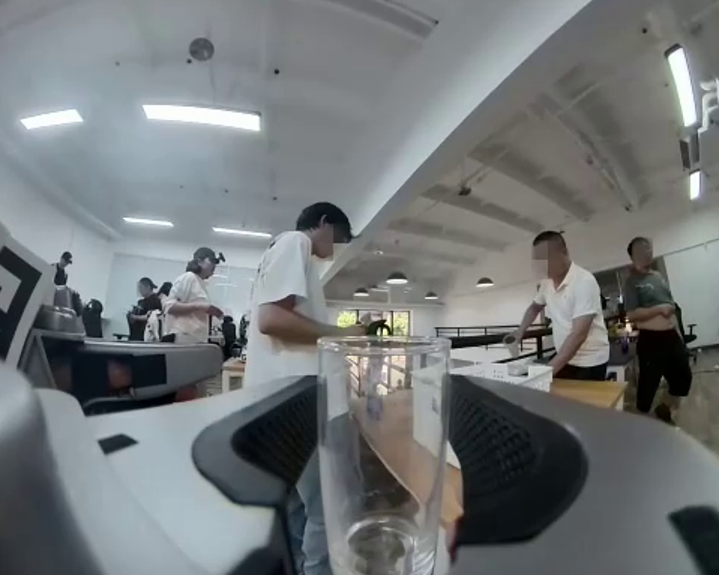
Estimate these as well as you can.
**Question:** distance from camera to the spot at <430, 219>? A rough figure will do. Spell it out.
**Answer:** five hundred nineteen centimetres

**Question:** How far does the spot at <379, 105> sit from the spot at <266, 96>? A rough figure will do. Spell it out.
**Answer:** one hundred thirty-eight centimetres

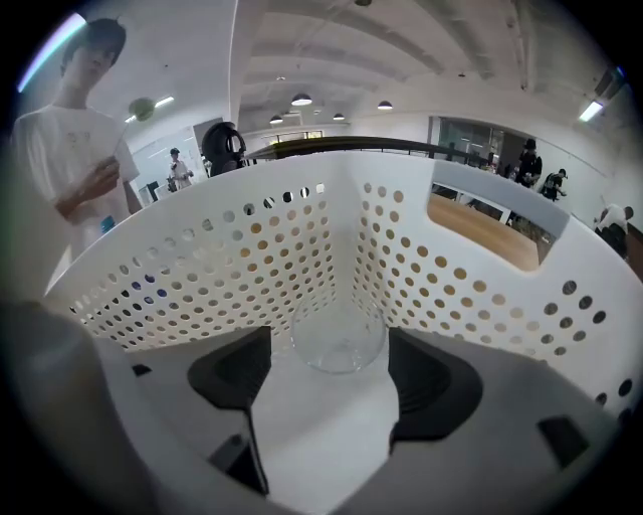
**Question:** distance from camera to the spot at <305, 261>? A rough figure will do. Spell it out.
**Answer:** sixteen centimetres

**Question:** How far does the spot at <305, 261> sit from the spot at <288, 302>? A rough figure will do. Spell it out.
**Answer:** six centimetres

